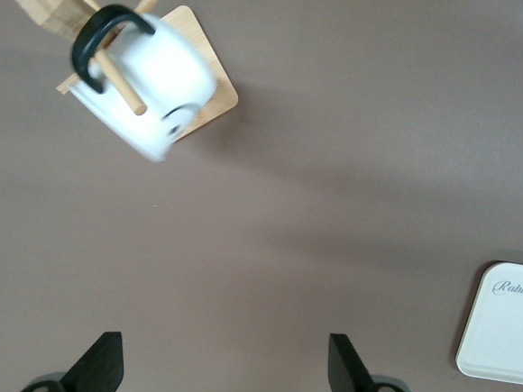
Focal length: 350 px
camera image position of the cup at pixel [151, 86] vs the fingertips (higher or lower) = higher
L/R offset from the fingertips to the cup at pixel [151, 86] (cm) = 6.5 left
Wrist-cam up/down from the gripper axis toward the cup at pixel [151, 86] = up
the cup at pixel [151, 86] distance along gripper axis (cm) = 11.8
